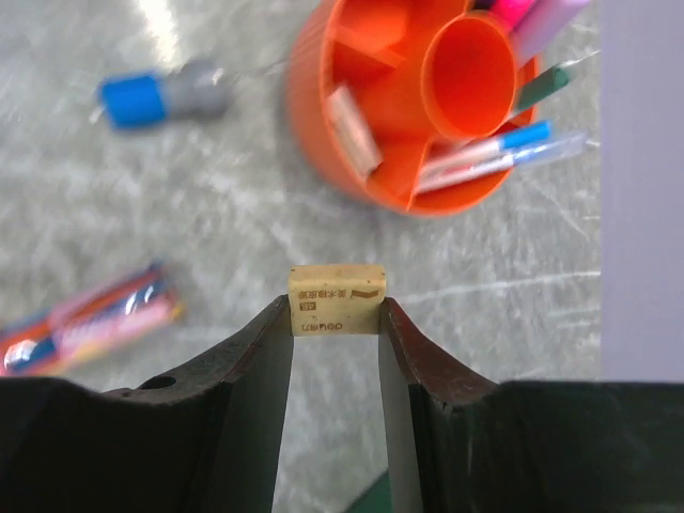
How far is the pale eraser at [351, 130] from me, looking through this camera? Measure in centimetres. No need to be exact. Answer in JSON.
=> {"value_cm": 26}
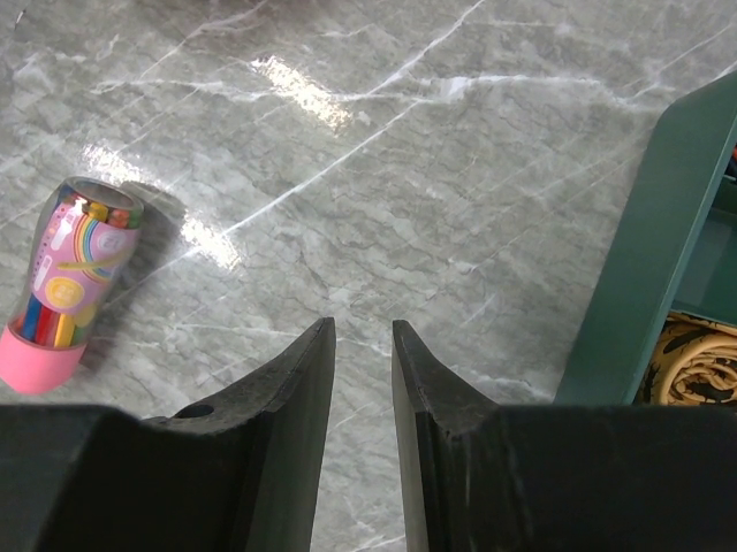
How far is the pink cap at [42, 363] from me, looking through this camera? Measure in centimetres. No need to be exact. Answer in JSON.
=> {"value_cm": 26}
